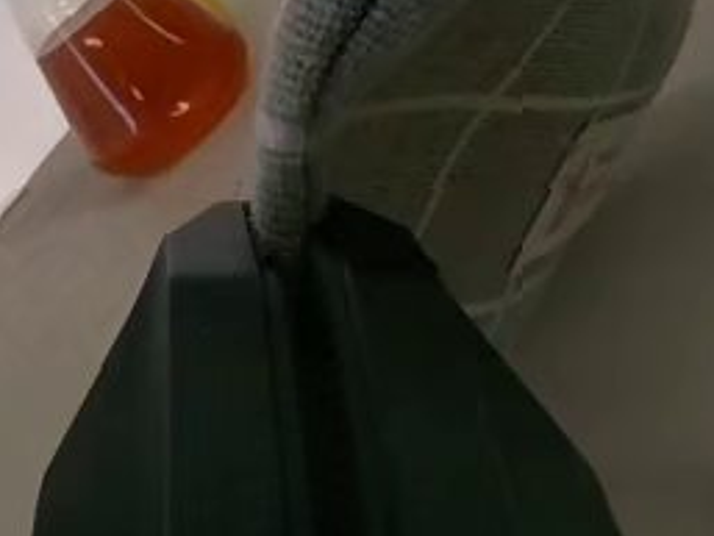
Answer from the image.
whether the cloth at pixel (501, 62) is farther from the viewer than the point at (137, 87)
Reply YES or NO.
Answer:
NO
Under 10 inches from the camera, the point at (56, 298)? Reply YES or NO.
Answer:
NO
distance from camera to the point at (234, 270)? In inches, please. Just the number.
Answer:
3.0
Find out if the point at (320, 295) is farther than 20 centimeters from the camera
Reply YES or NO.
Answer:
NO
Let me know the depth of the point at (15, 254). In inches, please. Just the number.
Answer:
22.8
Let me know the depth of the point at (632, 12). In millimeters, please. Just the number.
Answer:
127
